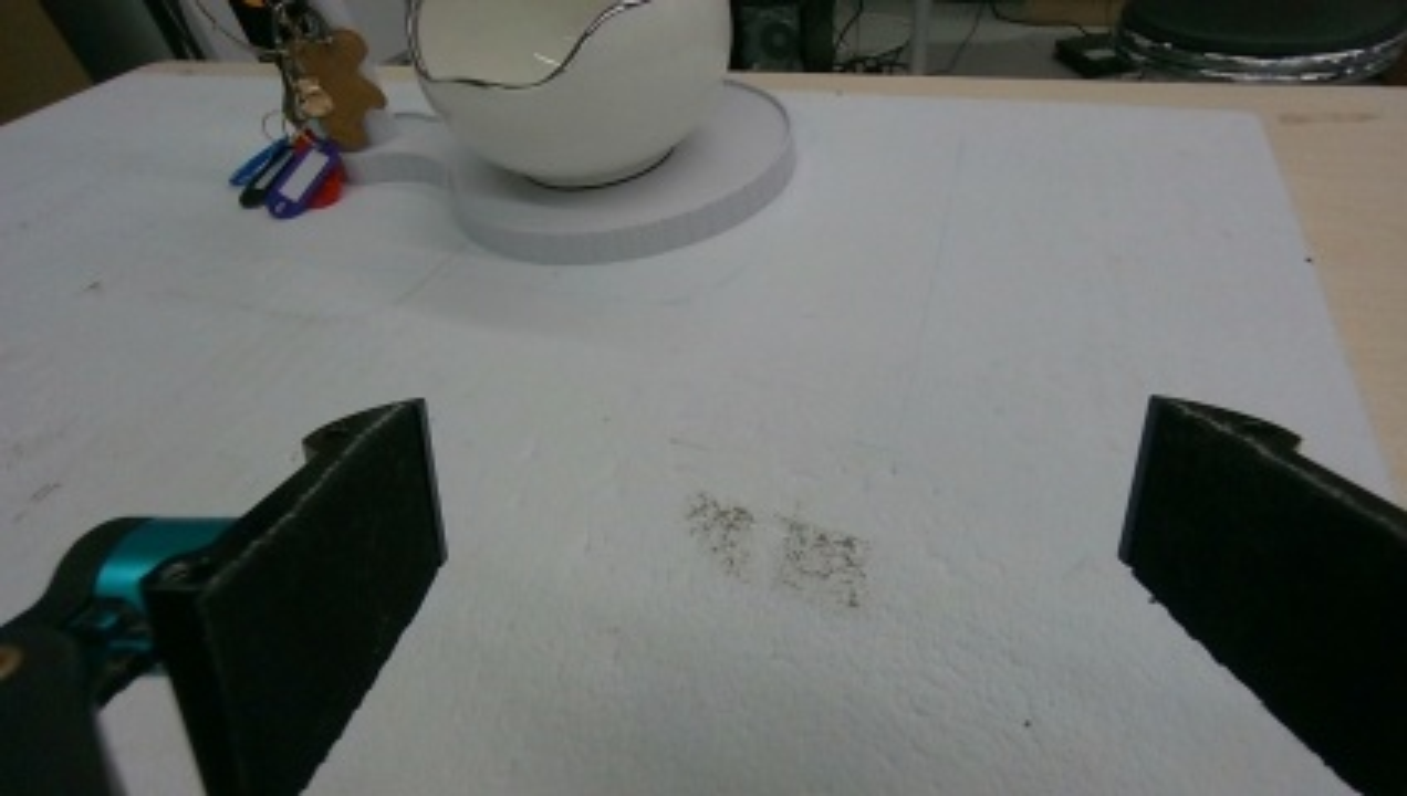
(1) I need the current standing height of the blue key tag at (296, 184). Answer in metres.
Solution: ~0.021 metres
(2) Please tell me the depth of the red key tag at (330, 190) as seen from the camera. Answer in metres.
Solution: ~0.367 metres
